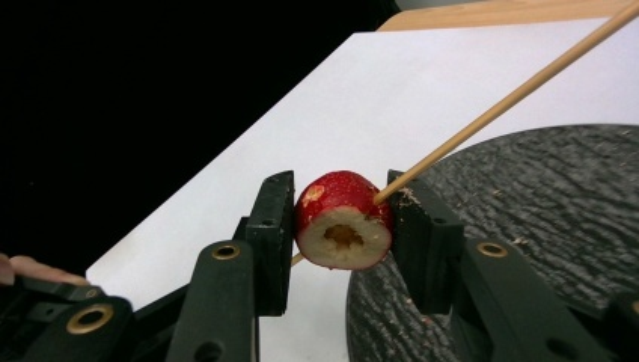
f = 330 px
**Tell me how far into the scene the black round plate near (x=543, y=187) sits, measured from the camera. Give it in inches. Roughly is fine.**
I'd estimate 7 in.

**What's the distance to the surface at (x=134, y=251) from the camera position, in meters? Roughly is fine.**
Roughly 0.39 m from the viewpoint.

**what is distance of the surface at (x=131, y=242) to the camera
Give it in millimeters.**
Close to 412 mm.

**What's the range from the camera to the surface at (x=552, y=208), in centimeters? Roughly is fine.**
18 cm from the camera.

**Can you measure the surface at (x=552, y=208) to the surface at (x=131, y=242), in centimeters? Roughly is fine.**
It's about 44 cm.

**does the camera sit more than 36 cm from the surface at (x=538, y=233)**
Nope.

